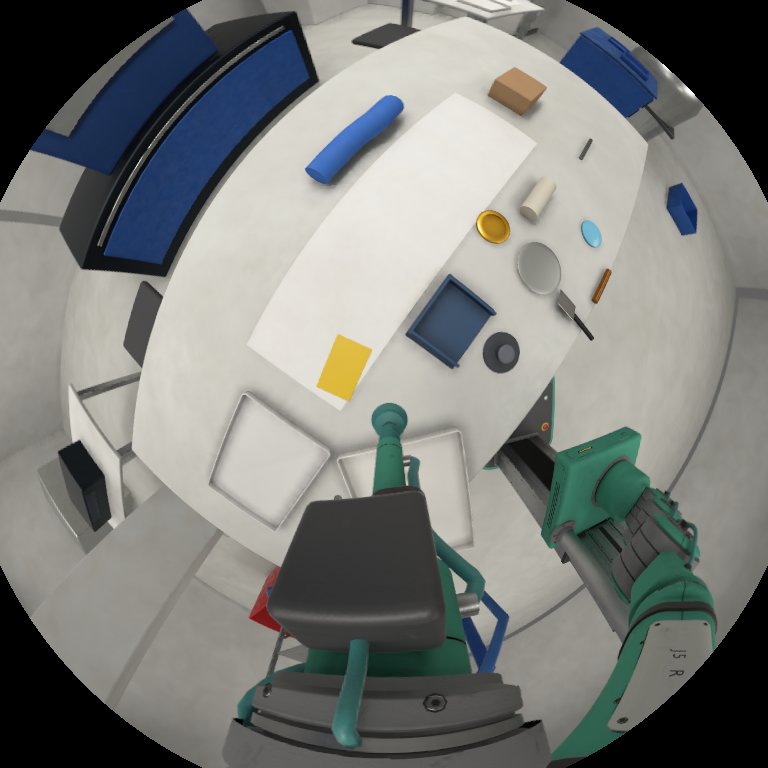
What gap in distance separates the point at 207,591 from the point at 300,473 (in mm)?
3492

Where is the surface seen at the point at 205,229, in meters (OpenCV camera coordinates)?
(-0.511, -0.442, 0.512)

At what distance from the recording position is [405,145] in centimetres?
45.7

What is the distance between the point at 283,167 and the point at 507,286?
26.40 inches

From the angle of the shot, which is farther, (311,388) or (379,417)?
(311,388)

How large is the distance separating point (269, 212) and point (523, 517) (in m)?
2.351

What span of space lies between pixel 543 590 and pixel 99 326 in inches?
224.17

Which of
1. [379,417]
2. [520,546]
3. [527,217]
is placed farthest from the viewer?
[520,546]

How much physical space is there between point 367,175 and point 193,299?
1.890 feet

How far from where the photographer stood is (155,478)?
65.43 inches

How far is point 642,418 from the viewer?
1.442 m

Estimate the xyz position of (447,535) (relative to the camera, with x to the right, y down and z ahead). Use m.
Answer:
(0.207, 0.493, 0.716)

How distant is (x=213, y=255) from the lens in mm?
532

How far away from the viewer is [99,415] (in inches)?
60.79

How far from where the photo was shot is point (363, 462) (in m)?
0.653

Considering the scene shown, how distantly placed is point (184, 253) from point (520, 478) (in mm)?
1457

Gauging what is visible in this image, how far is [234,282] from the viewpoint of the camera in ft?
1.811

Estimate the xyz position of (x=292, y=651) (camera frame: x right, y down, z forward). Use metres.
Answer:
(-0.462, 1.350, 0.719)

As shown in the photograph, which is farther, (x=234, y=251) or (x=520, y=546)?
(x=520, y=546)

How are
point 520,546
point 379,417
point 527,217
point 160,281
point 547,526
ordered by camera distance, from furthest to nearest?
point 520,546, point 160,281, point 547,526, point 527,217, point 379,417

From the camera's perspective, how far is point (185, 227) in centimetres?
112.5

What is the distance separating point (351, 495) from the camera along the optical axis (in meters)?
0.645

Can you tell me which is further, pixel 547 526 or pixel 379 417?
pixel 547 526
